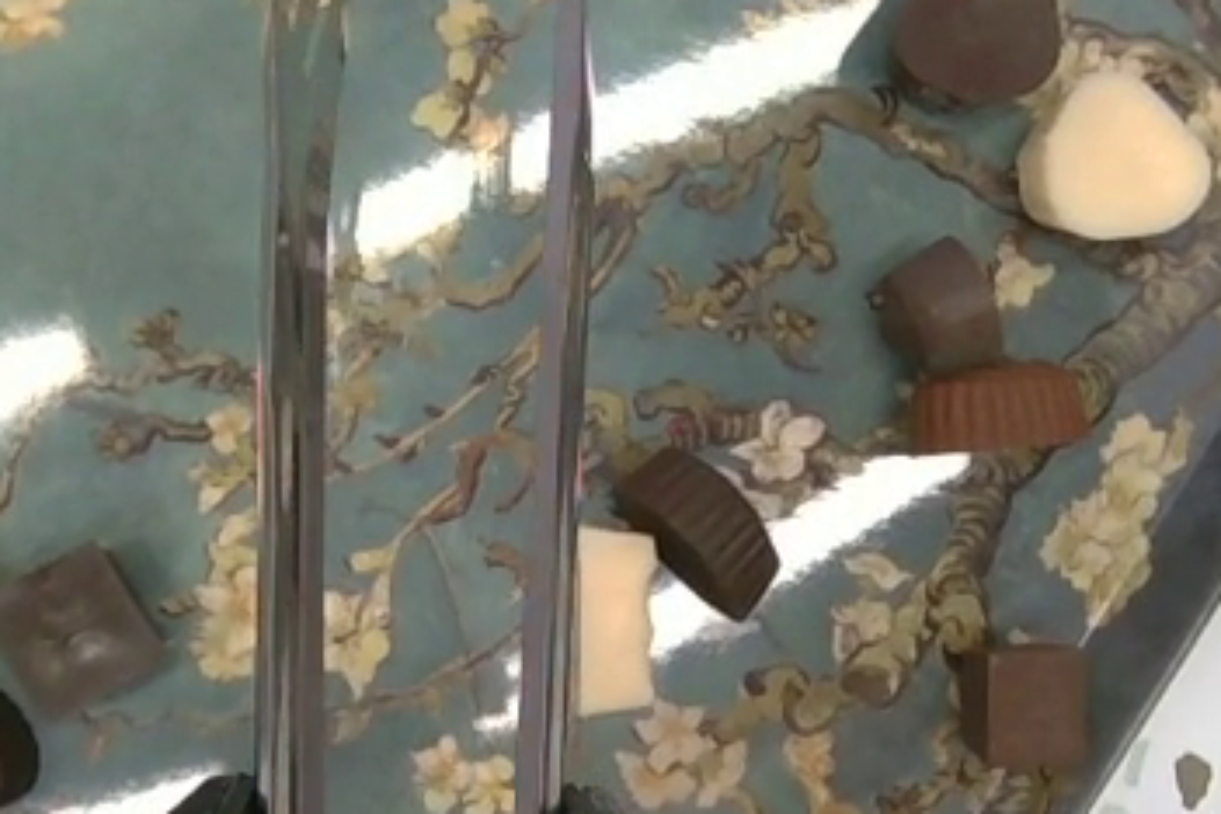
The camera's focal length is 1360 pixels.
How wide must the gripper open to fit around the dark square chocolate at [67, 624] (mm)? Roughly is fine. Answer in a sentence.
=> The estimated width of the dark square chocolate at [67, 624] is 27 millimetres.
